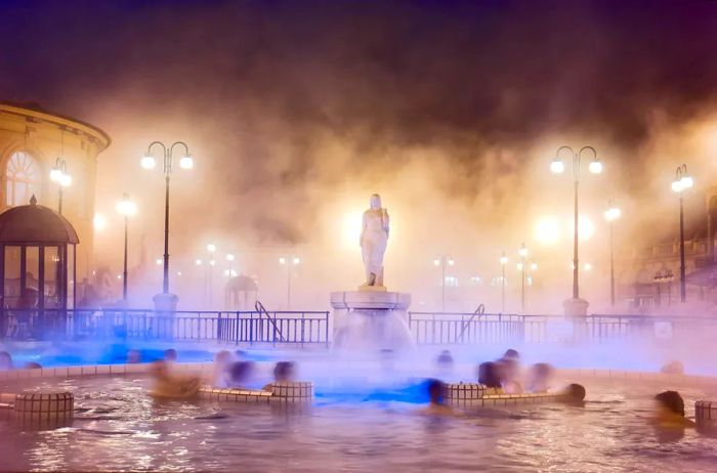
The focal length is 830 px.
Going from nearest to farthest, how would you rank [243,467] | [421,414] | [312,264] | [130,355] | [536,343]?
[243,467] < [421,414] < [130,355] < [536,343] < [312,264]

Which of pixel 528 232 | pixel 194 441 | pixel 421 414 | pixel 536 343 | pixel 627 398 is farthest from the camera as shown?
pixel 528 232

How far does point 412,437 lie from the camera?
30.1ft

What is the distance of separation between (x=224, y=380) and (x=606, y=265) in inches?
2240

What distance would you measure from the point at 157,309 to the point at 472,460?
21.1 metres

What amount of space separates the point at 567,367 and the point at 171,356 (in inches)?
392

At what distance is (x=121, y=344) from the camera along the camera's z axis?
25.3 metres

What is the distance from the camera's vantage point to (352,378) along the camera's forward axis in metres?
15.5

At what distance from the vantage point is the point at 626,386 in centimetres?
1554

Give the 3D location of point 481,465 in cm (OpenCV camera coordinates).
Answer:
(112, 208, 749)

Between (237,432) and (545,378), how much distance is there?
6024mm

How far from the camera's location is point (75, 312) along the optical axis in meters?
26.3

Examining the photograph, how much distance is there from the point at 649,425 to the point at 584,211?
4701 cm

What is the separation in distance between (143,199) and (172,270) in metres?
18.2

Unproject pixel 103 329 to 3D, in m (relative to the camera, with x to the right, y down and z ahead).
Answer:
(-8.28, 3.02, 26.86)

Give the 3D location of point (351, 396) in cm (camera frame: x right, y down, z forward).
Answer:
(-11, 260, 1337)

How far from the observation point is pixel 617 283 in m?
65.5

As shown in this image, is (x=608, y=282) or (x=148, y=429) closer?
(x=148, y=429)

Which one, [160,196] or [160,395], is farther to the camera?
[160,196]

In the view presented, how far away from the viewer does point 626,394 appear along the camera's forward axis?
14.1 meters

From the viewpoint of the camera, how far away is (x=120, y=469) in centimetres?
701

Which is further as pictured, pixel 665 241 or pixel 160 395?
pixel 665 241

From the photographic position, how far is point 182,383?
12859 millimetres
